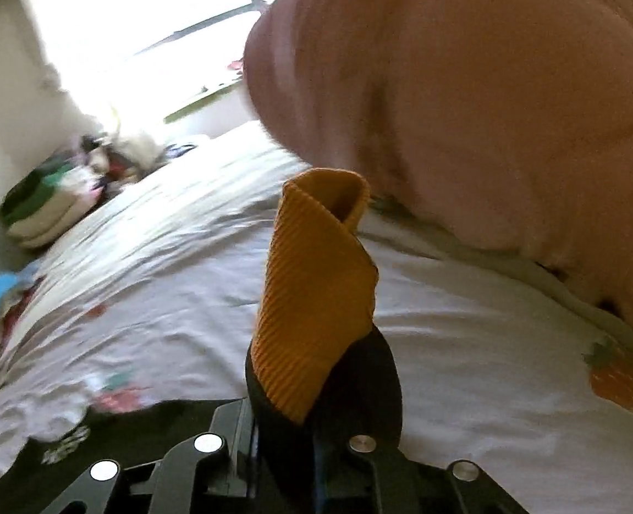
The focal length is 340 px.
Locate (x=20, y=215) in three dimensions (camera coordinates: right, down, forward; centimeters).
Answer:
(-153.1, -27.5, 125.4)

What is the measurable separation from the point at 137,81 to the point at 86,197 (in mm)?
1138

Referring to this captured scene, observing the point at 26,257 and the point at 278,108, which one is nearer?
the point at 278,108

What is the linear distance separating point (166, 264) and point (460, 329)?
1.521 feet

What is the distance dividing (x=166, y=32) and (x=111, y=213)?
8.004ft

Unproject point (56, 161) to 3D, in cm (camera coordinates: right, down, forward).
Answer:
(-142.3, -58.8, 142.0)

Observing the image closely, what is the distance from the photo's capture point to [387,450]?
6.7 centimetres

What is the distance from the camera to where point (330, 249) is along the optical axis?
85 mm

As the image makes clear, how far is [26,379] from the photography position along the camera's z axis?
41.3 centimetres

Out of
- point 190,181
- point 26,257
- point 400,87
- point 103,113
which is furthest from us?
point 103,113

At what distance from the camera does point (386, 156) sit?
1.039 ft

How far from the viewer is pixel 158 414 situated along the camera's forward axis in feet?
0.890

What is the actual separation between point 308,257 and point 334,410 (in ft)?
0.131

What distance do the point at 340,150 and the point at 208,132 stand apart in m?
2.463

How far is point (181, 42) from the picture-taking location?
248.7cm

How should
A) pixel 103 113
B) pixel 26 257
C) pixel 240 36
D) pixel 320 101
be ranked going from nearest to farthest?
1. pixel 320 101
2. pixel 26 257
3. pixel 103 113
4. pixel 240 36

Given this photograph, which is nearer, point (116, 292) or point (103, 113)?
point (116, 292)

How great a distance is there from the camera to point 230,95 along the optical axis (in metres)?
2.456

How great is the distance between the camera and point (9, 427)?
1.061 feet

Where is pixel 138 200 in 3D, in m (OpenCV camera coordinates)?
(-0.654, -0.227, 1.123)

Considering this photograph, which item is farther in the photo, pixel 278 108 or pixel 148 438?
pixel 278 108

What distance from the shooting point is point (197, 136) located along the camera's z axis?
7.500 ft

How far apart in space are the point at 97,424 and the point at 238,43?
130.99 inches
